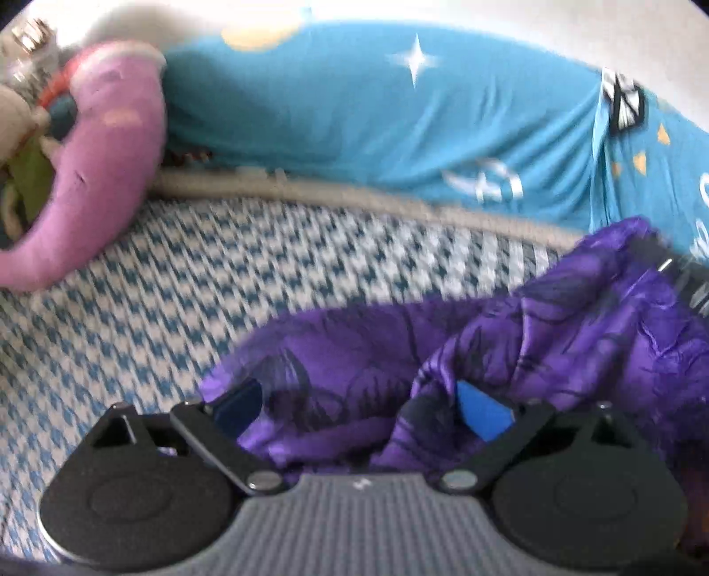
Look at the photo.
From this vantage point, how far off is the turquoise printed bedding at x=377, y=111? Around 10.6 inches.
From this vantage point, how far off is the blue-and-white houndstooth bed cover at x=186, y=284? Around 9.5 inches.
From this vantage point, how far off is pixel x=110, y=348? Around 8.1 inches.
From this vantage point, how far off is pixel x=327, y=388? Around 5.9 inches.
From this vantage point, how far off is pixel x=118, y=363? Around 7.9 inches.
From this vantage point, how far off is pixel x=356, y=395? Around 5.9 inches.
